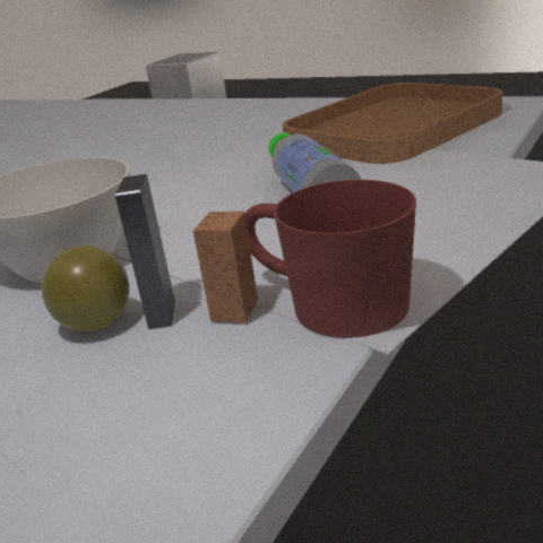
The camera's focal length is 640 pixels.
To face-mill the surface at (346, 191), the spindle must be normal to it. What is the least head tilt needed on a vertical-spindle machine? 86°
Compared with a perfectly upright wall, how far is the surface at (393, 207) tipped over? 4°
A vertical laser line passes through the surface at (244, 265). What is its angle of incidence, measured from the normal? 90°
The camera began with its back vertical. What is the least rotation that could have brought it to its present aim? 27°
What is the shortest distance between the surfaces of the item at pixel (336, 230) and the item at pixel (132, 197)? 5.4 cm
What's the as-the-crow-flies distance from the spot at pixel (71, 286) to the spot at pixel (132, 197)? 7.0 cm
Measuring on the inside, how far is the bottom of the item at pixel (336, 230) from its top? 6.8 cm
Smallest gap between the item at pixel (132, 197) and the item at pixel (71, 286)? 1.0 cm
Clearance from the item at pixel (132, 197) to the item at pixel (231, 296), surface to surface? 2.6 cm
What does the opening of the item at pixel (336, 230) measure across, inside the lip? 8.1 cm
